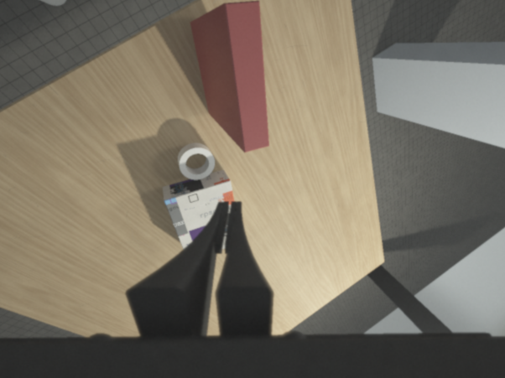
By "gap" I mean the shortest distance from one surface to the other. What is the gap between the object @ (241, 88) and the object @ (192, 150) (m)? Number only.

0.044

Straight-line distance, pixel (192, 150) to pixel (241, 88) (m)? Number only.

0.156

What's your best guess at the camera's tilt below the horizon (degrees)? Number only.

51

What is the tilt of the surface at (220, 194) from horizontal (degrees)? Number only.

0

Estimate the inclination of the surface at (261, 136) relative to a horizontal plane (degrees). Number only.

0

